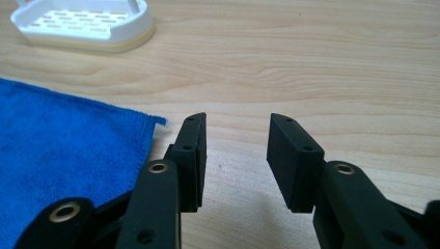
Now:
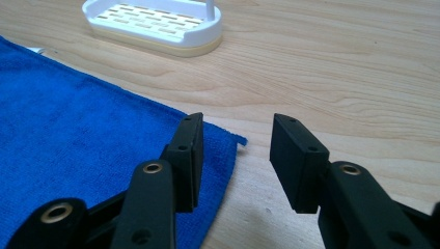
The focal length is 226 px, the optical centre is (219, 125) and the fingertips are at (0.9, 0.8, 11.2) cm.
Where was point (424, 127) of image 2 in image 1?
[335, 84]
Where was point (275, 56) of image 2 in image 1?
[204, 40]
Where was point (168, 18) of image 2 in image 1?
[101, 17]
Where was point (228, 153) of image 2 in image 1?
[146, 133]
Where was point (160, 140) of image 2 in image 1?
[88, 133]
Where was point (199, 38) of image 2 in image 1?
[127, 32]
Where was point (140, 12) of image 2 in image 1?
[74, 16]
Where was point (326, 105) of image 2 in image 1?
[248, 77]
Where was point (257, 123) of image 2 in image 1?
[182, 104]
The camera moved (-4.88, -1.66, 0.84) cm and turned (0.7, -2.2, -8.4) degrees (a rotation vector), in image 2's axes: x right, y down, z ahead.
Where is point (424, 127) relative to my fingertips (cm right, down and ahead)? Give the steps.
Same point in image 1: (335, 84)
Lens distortion: small
With the camera's turn undone = (335, 84) rotated by (-0.7, 2.2, 8.4) degrees = (351, 104)
Disparity in x = 351 − 424 = -73 px
Pixels from centre = 351 − 219 = 132 px
Depth = (focal length × move right − pixels from centre × move ahead) ÷ disparity = (226 × (-4.88) − 132 × 0.84) ÷ (-73) = (-1102.88 − 110.88) ÷ (-73) = -1213.76 ÷ (-73) = 16.6 cm
Right of the camera ≈ 15.3 cm
Down from the camera ≈ 0.1 cm
Offset = (right, down, depth) − fingertips = (15.3, 0.1, 16.6) − (0.9, 0.8, 11.2) = (14.4, -0.7, 5.4) cm
Between the fingers? no
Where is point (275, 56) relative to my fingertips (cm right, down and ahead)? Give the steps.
Same point in image 1: (204, 40)
Lens distortion: small
With the camera's turn undone = (204, 40) rotated by (-0.7, 2.2, 8.4) degrees = (225, 43)
Disparity in x = 225 − 275 = -50 px
Pixels from centre = 225 − 219 = 6 px
Depth = (focal length × move right − pixels from centre × move ahead) ÷ disparity = (226 × (-4.88) − 6 × 0.84) ÷ (-50) = (-1102.88 − 5.04) ÷ (-50) = -1107.92 ÷ (-50) = 22.2 cm
Right of the camera = (x − centre x) × depth ÷ focal length = (275 − 219) × 22.2 ÷ 226 = 5.5 cm
Down from the camera = (y − centre y) × depth ÷ focal length = (56 − 125) × 22.2 ÷ 226 = -6.8 cm
Offset = (right, down, depth) − fingertips = (5.5, -6.8, 22.2) − (0.9, 0.8, 11.2) = (4.6, -7.6, 11.0) cm
Between the fingers? no
